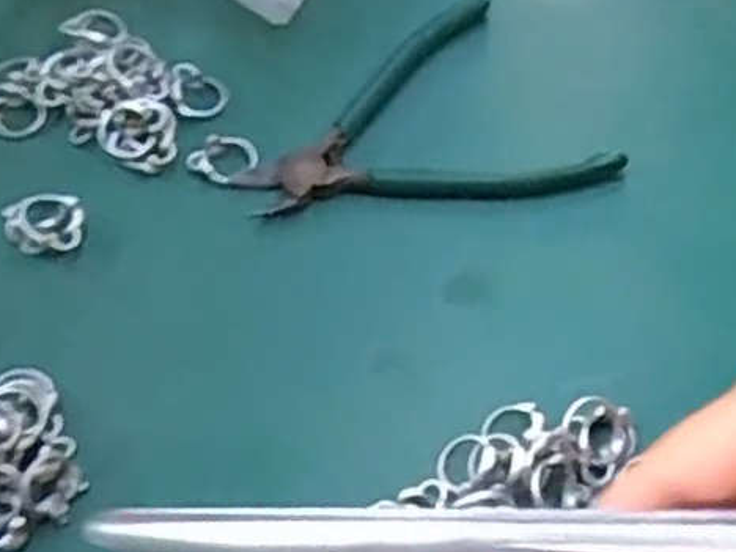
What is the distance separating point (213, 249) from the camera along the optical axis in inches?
15.87

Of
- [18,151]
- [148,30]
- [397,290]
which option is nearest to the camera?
[397,290]

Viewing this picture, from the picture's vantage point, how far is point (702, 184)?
0.41 metres

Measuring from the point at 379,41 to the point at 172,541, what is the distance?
32.2 cm

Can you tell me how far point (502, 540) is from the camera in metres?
0.23

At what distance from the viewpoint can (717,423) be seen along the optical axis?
0.24 m

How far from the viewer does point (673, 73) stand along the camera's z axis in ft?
1.44

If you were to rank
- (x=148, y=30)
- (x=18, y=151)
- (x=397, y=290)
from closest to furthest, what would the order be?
1. (x=397, y=290)
2. (x=18, y=151)
3. (x=148, y=30)

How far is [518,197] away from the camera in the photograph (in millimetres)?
406

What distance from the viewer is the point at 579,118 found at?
42.0 centimetres

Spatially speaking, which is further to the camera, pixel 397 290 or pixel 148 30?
pixel 148 30

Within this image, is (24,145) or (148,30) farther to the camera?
(148,30)

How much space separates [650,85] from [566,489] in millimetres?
193

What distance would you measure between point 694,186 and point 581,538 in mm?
221

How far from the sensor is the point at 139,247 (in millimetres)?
405

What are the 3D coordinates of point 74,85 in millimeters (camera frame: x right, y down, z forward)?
(-125, -81, 440)

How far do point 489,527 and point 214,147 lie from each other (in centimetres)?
24.8

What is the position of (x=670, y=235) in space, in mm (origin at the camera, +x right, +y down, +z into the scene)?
(121, -16, 399)

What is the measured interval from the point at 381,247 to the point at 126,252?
0.10 m

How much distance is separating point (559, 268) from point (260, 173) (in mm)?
128

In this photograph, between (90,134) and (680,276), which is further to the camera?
(90,134)

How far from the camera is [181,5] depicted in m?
0.49

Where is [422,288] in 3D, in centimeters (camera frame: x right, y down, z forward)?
(2.1, 0.5, 39.1)
